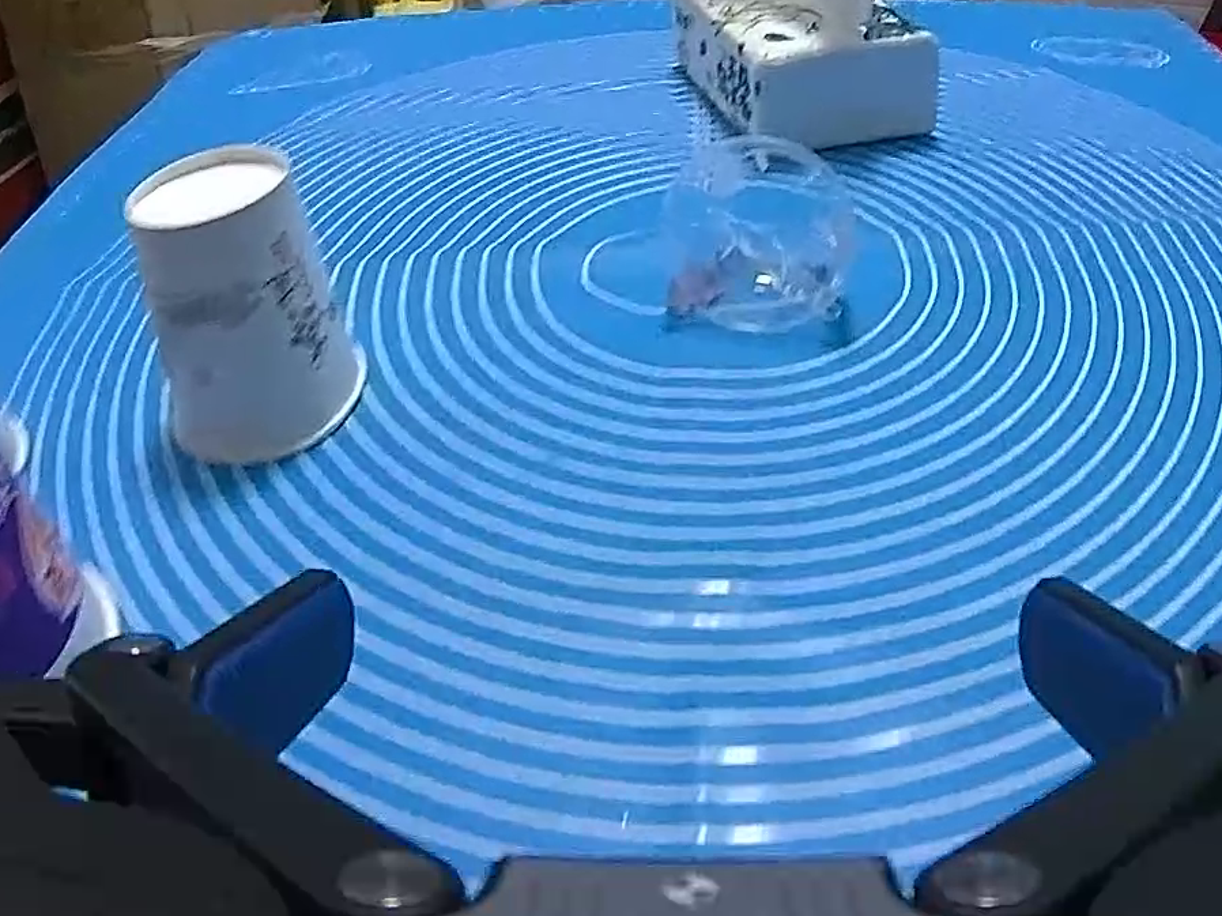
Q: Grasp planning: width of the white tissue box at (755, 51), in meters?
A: approx. 0.057 meters
